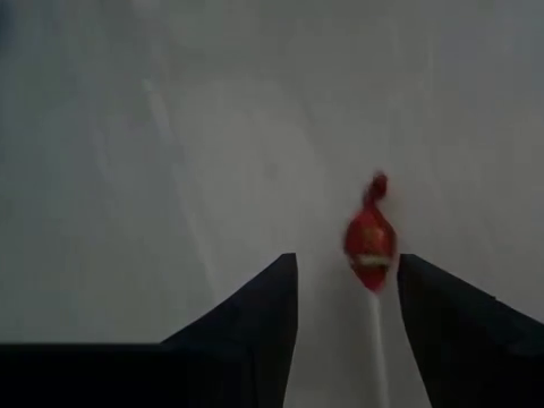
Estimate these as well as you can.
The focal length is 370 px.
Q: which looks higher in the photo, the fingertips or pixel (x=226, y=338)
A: the fingertips
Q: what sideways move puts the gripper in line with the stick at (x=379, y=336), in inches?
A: right 0.5 inches
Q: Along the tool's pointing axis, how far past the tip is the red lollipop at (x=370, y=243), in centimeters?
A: 3.0 centimeters
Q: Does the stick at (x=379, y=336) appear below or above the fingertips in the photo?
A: below
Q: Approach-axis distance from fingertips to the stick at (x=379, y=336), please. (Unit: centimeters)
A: 1.6 centimeters
